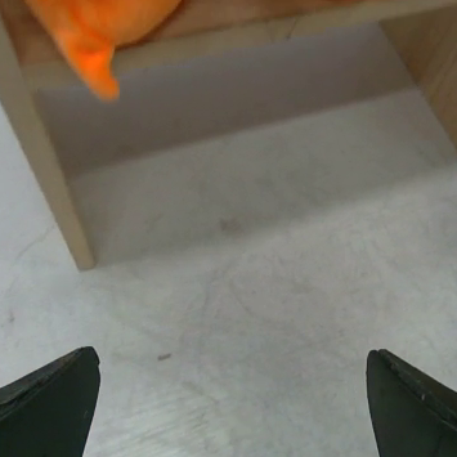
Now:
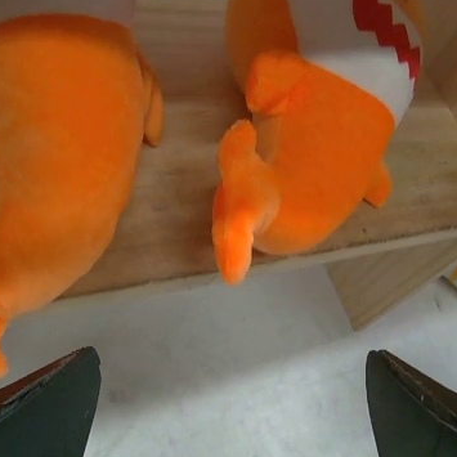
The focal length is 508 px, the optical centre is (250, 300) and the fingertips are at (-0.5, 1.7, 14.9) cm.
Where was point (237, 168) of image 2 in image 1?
out of view
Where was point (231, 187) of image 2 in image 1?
out of view
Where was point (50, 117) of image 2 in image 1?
out of view
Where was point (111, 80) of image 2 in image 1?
out of view
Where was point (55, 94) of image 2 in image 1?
out of view
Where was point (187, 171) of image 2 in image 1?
out of view
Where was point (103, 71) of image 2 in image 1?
out of view
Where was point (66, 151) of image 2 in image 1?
out of view
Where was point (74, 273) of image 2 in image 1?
[166, 1]
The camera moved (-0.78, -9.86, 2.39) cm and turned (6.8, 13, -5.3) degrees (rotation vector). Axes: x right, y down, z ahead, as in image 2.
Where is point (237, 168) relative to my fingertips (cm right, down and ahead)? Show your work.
Match in image 1: out of view, so can't triangulate
Depth by eye ≈ 19.2 cm
Right of the camera = (x - centre x) · depth / focal length = (237 - 250) · 19.2 / 508 = -0.5 cm
Down from the camera = (y - centre y) · depth / focal length = (168 - 300) · 19.2 / 508 = -5.0 cm
From the fingertips = (right, down, depth) - fingertips = (-0.5, -5.0, 19.2) - (-0.5, 1.7, 14.9) = (0.0, -6.7, 4.3) cm
Is that point where the fingertips would close? no
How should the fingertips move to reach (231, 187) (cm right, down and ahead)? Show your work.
Match in image 1: out of view, so can't triangulate
Depth by eye ≈ 19.2 cm
Right of the camera = (x - centre x) · depth / focal length = (231 - 250) · 19.2 / 508 = -0.7 cm
Down from the camera = (y - centre y) · depth / focal length = (187 - 300) · 19.2 / 508 = -4.3 cm
From the fingertips = (right, down, depth) - fingertips = (-0.7, -4.3, 19.2) - (-0.5, 1.7, 14.9) = (-0.2, -6.0, 4.3) cm
Is that point where the fingertips would close? no
